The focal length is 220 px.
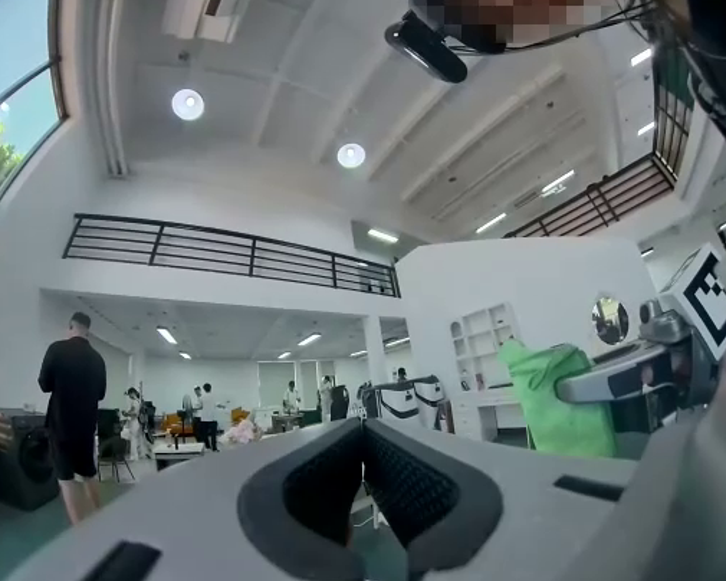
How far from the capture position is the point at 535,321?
2392 mm

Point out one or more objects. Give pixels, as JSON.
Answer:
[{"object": "hall", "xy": [71, 409]}]

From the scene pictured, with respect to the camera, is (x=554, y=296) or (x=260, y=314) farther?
(x=260, y=314)

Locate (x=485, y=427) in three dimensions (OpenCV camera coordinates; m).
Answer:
(1.591, 1.719, 2.237)

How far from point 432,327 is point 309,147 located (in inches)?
178.96

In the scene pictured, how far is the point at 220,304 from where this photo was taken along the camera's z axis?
2.52m

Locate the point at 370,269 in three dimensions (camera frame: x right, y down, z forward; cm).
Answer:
(15.2, -44.1, 454.1)

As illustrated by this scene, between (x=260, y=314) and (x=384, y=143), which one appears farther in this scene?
(x=384, y=143)

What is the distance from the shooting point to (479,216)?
6944 mm

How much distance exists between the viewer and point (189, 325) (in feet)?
11.06

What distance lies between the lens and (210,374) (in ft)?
17.33

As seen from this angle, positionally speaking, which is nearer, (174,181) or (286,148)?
(174,181)

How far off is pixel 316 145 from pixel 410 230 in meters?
3.21

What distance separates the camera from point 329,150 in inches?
178.71

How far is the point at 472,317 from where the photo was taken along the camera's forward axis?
9.863ft

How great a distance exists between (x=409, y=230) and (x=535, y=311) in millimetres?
4129

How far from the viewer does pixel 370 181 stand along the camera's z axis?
18.430ft

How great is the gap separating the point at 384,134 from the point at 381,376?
5051 millimetres
